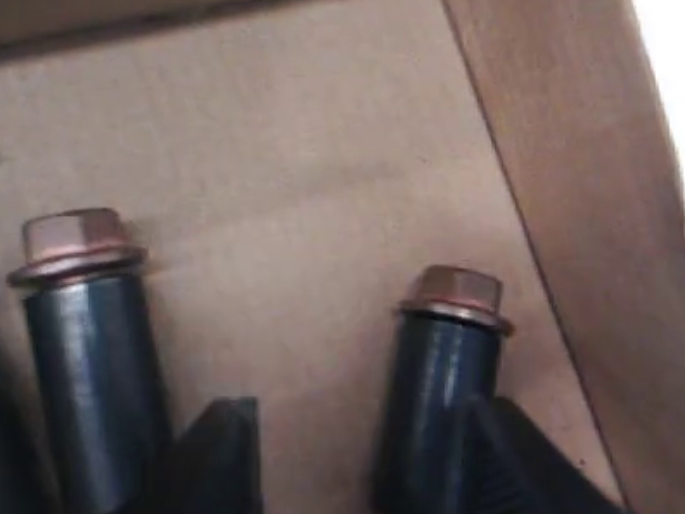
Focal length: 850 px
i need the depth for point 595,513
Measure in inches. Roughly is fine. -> about 3 inches
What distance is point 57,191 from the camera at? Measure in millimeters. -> about 140 millimeters
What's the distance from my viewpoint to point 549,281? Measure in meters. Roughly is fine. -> about 0.16 meters
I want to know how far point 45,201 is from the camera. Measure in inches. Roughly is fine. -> about 5 inches
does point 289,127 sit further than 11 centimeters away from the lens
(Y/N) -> Y
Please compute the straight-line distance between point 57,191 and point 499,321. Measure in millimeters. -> about 74 millimeters
